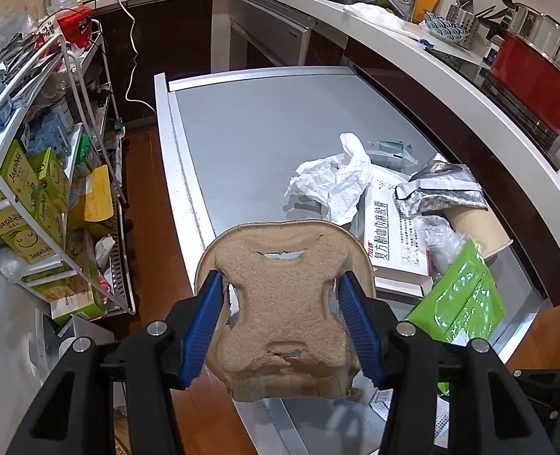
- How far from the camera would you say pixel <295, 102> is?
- I'd say 14.3 inches.
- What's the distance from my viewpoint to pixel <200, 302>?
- 3.8 inches, roughly.
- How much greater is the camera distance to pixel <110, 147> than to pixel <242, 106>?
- Roughly 25.5 inches.
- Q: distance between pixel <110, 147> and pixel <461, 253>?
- My estimate is 50.4 inches.
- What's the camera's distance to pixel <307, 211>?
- Roughly 10.1 inches.
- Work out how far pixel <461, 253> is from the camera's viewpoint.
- Roughly 7.8 inches.
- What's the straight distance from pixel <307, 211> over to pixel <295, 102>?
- Roughly 7.9 inches.
